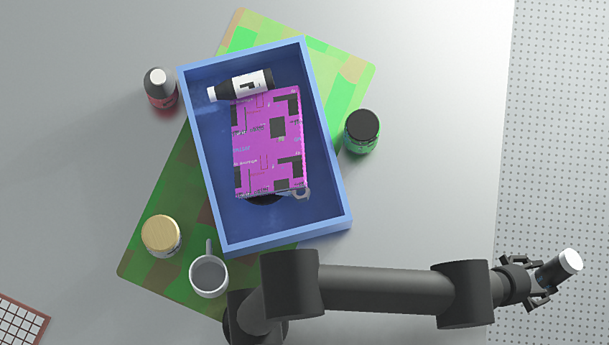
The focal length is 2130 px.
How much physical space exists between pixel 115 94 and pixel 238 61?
26.7cm

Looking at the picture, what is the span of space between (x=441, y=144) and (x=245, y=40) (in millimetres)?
447

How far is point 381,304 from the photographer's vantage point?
3.581 meters

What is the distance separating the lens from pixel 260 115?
419.3 cm

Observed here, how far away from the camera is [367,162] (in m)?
4.272

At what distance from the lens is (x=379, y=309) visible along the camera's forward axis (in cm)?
358.9

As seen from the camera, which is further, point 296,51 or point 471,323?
point 296,51

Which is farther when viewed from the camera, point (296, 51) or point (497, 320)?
point (497, 320)

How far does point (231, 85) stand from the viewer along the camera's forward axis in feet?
13.739

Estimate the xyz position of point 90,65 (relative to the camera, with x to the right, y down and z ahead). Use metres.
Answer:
(-0.433, -0.216, 4.299)

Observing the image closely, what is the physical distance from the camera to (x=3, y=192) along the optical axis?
13.968 feet

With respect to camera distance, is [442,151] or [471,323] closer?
[471,323]

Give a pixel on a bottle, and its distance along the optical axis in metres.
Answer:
(556, 270), 3.838 metres

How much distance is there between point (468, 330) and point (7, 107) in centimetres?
102.8

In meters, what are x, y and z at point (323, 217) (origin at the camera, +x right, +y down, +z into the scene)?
(0.038, 0.090, 4.249)

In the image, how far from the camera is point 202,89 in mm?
4288

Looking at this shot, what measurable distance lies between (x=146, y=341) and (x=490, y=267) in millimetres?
700

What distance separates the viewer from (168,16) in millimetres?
4316
